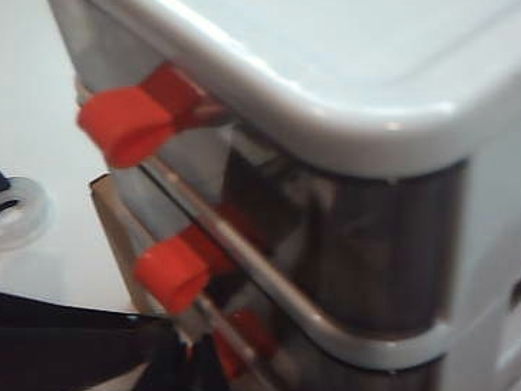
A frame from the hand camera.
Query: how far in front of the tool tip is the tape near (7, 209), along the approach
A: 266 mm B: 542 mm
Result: A
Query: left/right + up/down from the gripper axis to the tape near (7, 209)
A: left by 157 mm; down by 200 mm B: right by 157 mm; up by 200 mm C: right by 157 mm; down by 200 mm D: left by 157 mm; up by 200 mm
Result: A
